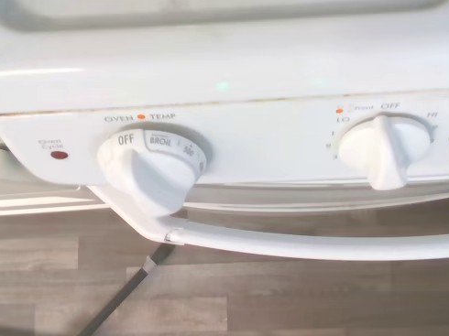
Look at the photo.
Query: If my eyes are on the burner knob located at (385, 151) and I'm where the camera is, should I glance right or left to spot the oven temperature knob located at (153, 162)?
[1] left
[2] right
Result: 1
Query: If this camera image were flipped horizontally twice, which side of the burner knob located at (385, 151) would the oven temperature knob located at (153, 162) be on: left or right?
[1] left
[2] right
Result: 1
